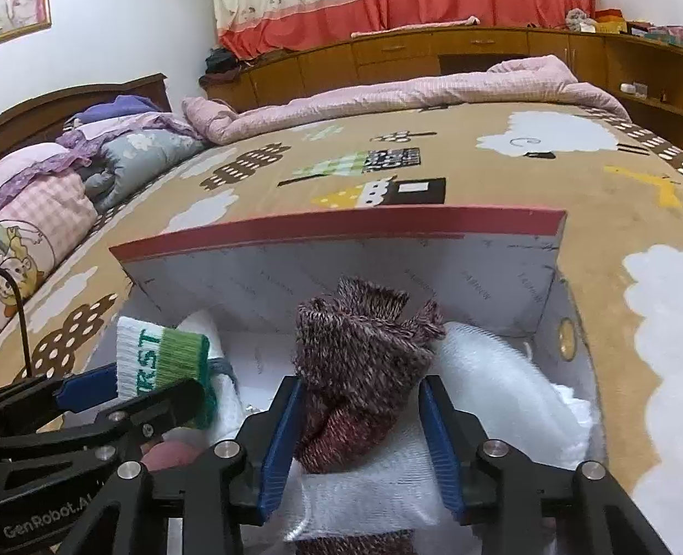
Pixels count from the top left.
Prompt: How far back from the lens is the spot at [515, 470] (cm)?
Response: 6.0 centimetres.

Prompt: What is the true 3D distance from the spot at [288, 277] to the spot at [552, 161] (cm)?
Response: 41.0 centimetres.

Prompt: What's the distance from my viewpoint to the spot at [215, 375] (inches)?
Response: 7.1 inches.

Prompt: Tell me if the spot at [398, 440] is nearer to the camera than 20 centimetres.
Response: Yes.

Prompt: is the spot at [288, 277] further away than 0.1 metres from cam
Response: Yes.

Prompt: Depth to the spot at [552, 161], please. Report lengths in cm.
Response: 38.2 centimetres.

